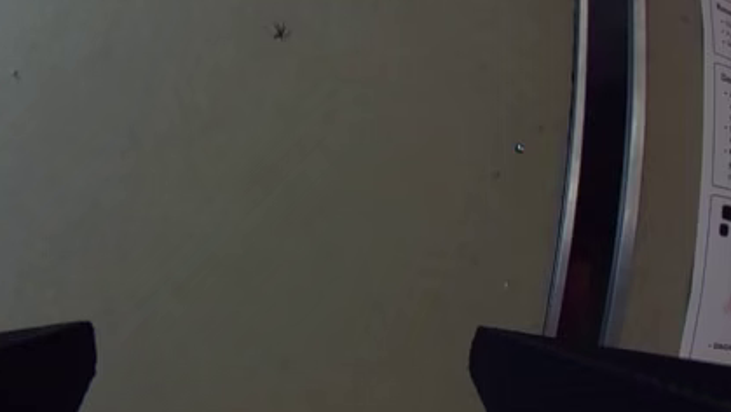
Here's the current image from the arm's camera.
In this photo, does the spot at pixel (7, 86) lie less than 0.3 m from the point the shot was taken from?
no

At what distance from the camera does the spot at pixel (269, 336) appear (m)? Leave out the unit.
0.620

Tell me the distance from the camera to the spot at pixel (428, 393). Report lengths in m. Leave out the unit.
0.651

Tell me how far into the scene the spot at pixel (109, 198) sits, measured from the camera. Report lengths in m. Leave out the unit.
0.597

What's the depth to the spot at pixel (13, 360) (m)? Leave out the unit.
0.071

